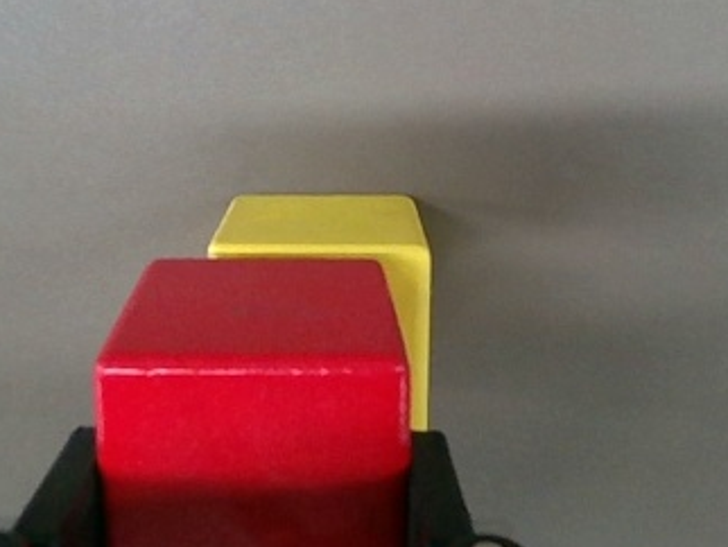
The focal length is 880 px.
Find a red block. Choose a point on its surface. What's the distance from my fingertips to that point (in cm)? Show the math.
Where the fingertips would meet: at (257, 476), depth ≈ 16.4 cm
Red block: at (254, 428), depth ≈ 13.8 cm
Forward = object depth − fingertip depth = 13.8 − 16.4 = -2.6 cm
Right of the fingertips ≈ 0.1 cm
Down from the fingertips ≈ -1.8 cm
Straight-line distance = √(forward² + right² + down²) = √((-2.6)² + 0.1² + (-1.8)²) = 3.2 cm
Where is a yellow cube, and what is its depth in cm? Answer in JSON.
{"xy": [328, 242], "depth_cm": 19.8}
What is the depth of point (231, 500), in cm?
14.0
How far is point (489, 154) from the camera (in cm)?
23.8
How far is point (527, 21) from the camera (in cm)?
23.1
